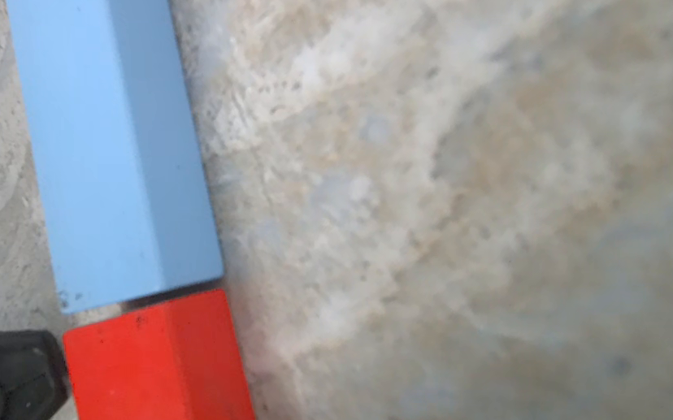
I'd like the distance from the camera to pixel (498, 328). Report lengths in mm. 69 mm
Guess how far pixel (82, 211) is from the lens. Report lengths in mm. 83 mm
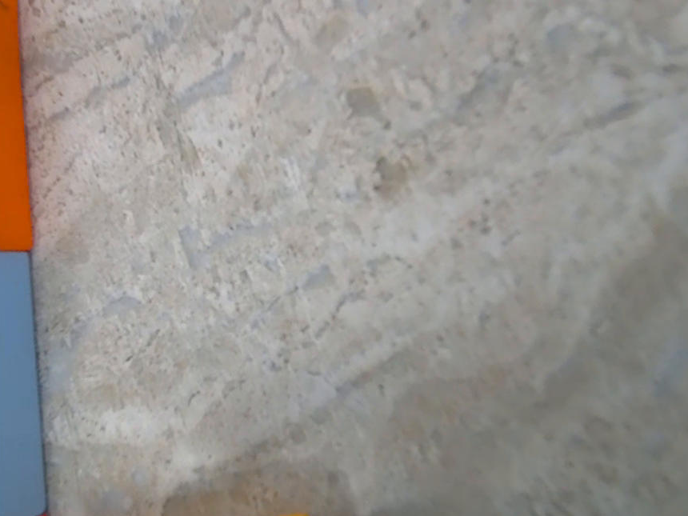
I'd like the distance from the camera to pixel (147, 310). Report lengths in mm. 111 mm
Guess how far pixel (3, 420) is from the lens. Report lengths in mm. 109 mm
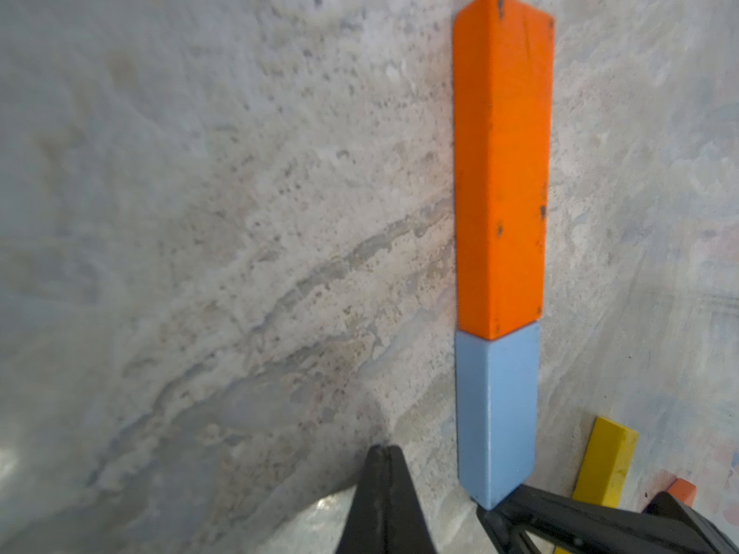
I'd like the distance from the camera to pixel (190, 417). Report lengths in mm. 69 mm
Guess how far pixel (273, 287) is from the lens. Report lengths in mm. 74 mm
